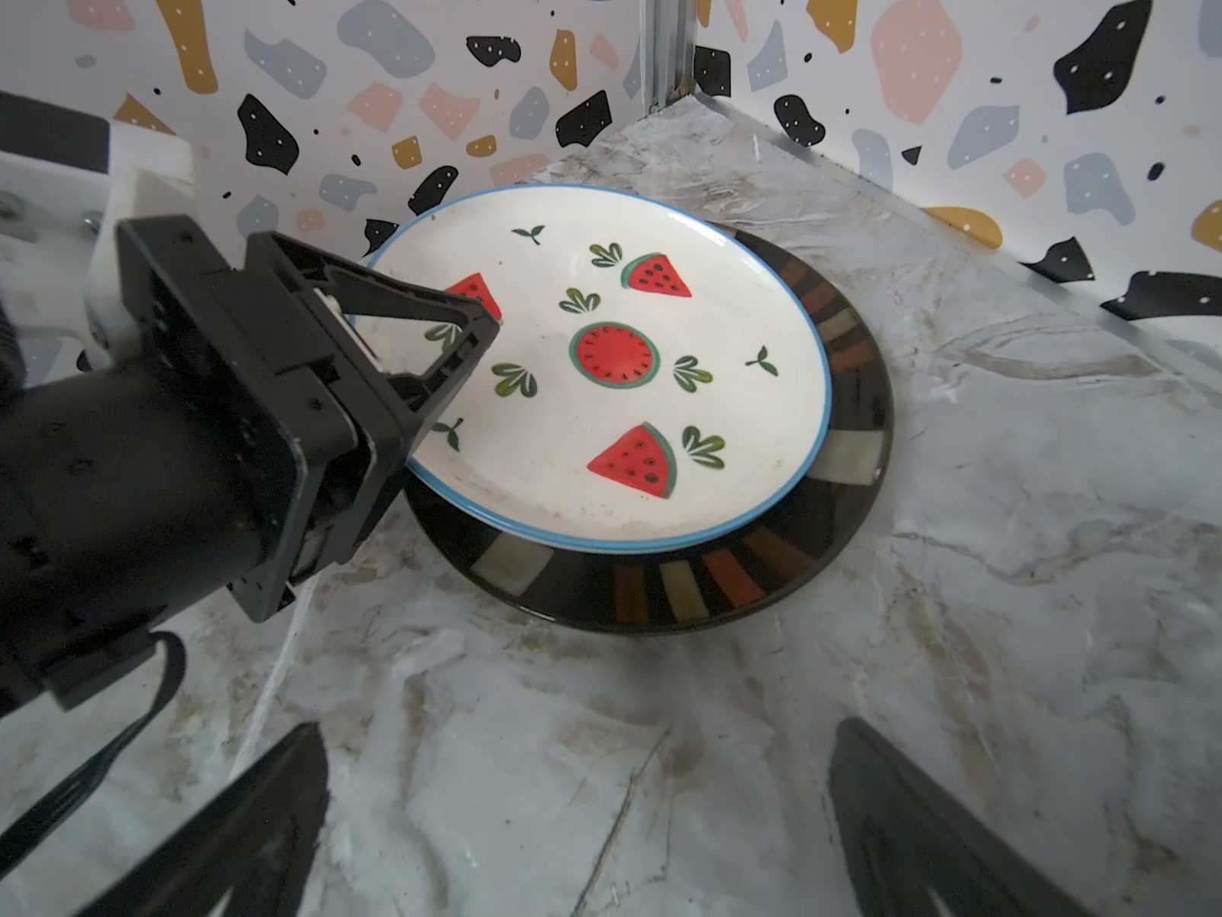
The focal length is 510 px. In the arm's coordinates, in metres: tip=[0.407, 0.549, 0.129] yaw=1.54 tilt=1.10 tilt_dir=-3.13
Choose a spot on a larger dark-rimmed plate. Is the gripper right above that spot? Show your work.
Larger dark-rimmed plate: at (842, 445)
Where the gripper would land: (603, 799)
Gap right in the image: about 0.106 m
Gap up in the image: about 0.112 m
Image right, in the arm's axes = (cos(yaw), sin(yaw)) = (cos(1.54), sin(1.54)) = (0.031, 1.000)
Image up, in the arm's axes = (-sin(yaw), cos(yaw)) = (-1.000, 0.031)
Move = gap right * image right + gap up * image up = 0.106 * (0.031, 1.000) + 0.112 * (-1.000, 0.031) = (-0.109, 0.109) m
New position = tip + move = (0.407, 0.549) + (-0.109, 0.109) = (0.298, 0.658) m
Length of the move = sqrt((-0.109)^2 + 0.109^2) = 0.154 m
Lined up (within 0.02 m)? 0.154 >= 0.02, so no
